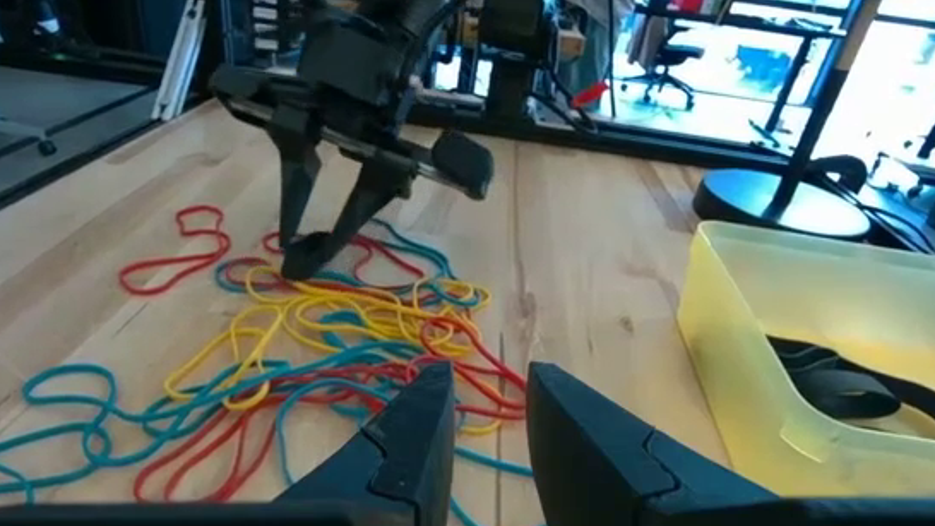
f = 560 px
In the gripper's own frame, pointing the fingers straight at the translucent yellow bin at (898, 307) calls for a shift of 29.9 centimeters to the right and 8.6 centimeters down.
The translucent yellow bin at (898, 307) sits 40.4 centimeters from the gripper's fingertips.
